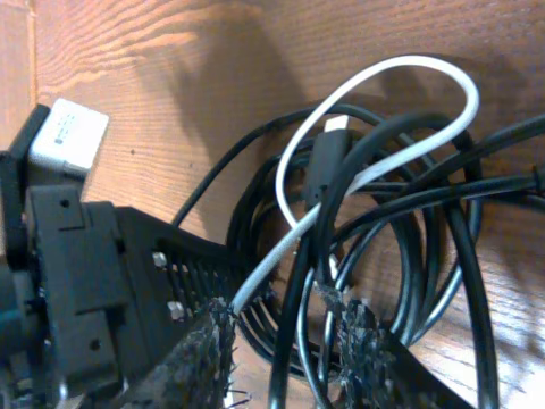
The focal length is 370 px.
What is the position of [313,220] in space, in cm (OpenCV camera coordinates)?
(1.1, 0.4, 10.0)

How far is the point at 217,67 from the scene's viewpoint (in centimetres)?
21.3

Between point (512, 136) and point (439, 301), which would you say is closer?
point (512, 136)

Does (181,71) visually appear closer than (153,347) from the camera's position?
No

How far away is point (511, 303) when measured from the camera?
110 mm

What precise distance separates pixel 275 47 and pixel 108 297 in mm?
134

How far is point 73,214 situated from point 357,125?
0.11m

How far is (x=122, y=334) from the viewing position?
108mm

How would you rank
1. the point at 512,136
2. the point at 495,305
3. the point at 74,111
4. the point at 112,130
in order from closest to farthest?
the point at 512,136 → the point at 495,305 → the point at 74,111 → the point at 112,130

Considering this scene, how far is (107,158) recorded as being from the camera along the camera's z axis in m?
0.35

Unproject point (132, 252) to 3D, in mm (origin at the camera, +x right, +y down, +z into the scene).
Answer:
(-49, 17, 129)

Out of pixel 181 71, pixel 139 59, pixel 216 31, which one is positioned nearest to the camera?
pixel 216 31

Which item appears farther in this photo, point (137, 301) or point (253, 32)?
point (253, 32)

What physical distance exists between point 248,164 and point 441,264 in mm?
110

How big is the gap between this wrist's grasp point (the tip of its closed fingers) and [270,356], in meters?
0.09

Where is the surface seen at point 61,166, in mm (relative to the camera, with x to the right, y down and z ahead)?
(-84, -15, 148)

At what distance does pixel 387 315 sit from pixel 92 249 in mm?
107

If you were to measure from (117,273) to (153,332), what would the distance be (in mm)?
22

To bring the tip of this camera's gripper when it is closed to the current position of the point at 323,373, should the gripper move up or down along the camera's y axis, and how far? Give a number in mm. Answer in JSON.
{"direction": "down", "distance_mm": 31}

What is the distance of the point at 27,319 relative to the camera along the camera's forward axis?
0.11 meters

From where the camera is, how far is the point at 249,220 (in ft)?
0.60

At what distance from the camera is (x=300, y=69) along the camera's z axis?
166 mm

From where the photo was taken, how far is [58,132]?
0.496 feet

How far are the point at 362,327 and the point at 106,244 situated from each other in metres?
0.08

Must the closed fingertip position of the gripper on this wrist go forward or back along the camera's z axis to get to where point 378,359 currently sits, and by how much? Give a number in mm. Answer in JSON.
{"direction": "back", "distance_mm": 29}

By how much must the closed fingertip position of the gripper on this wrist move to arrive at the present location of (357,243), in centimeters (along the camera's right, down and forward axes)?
(2.9, -2.1, 3.5)

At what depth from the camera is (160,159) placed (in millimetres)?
271
